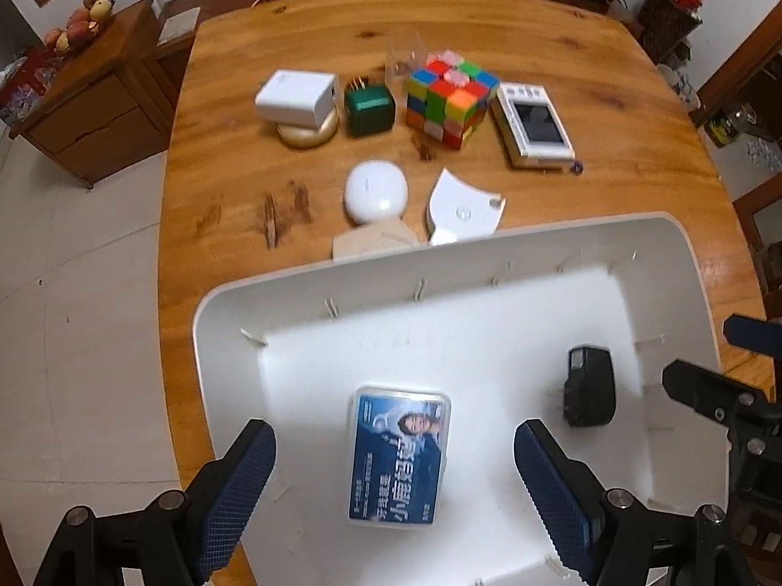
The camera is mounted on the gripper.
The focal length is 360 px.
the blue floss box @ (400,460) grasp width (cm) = 5.4
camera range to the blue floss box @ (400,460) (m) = 0.203
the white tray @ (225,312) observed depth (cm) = 17.7
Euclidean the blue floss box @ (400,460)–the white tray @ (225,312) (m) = 0.128
